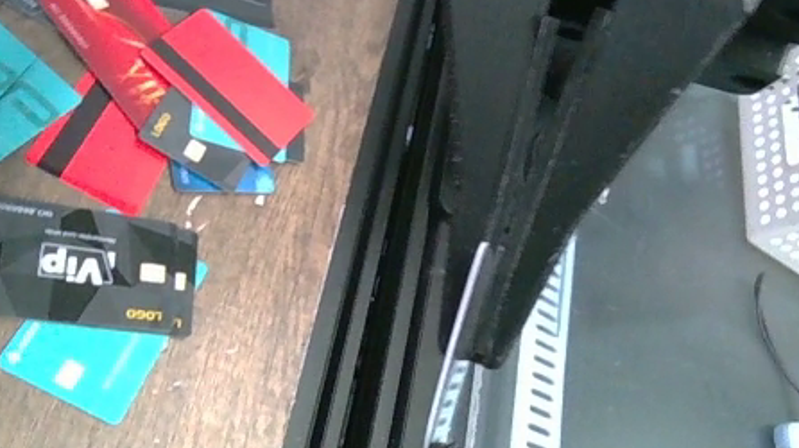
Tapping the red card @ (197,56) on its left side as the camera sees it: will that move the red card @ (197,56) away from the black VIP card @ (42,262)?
yes
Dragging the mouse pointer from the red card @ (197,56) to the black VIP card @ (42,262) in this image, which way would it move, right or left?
left
